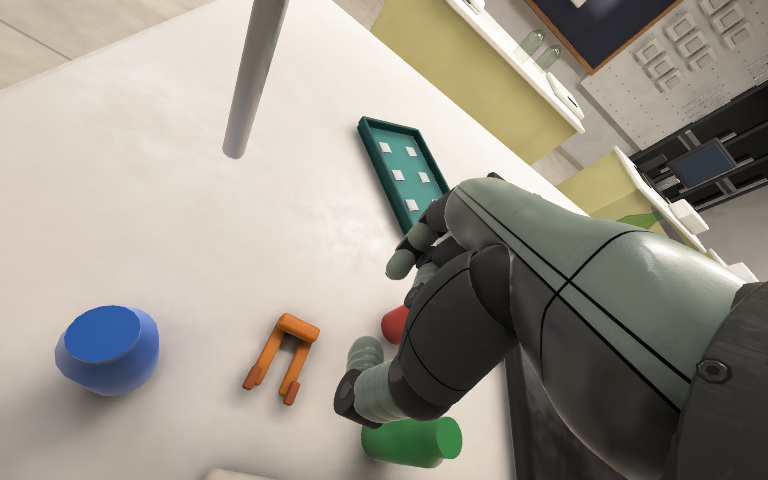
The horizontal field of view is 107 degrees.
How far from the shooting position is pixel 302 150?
1.319 feet

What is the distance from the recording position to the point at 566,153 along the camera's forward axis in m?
5.095

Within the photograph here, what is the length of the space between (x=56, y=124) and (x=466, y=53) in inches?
83.45

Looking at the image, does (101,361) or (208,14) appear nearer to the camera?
(101,361)

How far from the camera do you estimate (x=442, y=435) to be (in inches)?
8.13

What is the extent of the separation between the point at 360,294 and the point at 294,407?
0.133m

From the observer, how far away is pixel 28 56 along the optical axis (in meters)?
1.052

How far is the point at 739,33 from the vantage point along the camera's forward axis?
336.7 cm

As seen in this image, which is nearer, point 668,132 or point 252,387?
point 252,387

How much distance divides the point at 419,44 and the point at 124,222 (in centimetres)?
210.0

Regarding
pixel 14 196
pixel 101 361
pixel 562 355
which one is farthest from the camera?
pixel 14 196

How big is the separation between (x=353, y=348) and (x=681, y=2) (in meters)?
5.528

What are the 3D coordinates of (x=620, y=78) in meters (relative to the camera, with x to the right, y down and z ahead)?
(3.327, -2.272, 4.006)

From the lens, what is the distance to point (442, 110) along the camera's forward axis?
2.487 feet

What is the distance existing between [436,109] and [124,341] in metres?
0.762

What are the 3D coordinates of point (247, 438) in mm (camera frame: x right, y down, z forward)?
(-106, 155, 222)

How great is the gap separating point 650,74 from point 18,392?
5.890 metres

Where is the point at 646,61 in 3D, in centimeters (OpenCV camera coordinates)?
(344.2, -234.1, 373.4)

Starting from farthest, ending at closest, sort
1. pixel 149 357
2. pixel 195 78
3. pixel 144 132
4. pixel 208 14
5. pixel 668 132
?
1. pixel 668 132
2. pixel 208 14
3. pixel 195 78
4. pixel 144 132
5. pixel 149 357

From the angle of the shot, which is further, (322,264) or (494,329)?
(322,264)

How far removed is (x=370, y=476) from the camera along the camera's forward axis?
25.7cm

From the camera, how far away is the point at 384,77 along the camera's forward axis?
0.658m

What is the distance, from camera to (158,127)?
30.1 cm
